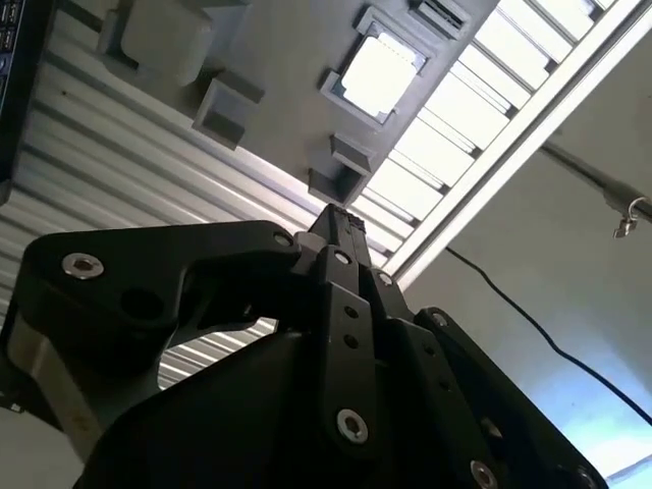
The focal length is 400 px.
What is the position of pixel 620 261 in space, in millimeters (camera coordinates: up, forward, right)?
(-61, 1401, 1039)

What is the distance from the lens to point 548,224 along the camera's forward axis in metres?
1.319

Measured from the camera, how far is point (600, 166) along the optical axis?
1212mm

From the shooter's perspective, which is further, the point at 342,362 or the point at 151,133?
the point at 151,133

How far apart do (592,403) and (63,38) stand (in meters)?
2.319

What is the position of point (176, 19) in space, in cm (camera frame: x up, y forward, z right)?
(8.6, 15.4, -5.7)

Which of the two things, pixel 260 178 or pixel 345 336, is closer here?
pixel 345 336

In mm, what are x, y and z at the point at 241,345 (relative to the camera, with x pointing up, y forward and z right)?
(-113, 446, -92)

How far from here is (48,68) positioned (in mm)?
293

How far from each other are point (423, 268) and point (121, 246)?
13.44 inches

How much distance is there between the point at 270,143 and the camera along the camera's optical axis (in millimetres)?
320

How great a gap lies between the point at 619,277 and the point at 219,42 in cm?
166.4

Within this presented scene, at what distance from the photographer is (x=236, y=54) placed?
285 millimetres

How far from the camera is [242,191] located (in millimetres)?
348

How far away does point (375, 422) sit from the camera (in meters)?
0.066

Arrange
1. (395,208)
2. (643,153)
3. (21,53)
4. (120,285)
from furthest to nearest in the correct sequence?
(643,153) > (395,208) > (21,53) > (120,285)

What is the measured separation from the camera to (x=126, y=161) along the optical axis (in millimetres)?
331

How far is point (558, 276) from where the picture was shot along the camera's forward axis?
56.50 inches

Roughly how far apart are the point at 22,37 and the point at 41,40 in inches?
0.41

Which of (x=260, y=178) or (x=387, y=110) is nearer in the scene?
(x=387, y=110)

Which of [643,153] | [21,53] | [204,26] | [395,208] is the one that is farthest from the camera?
[643,153]

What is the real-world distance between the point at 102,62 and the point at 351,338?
30.8 cm

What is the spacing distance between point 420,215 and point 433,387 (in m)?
0.295
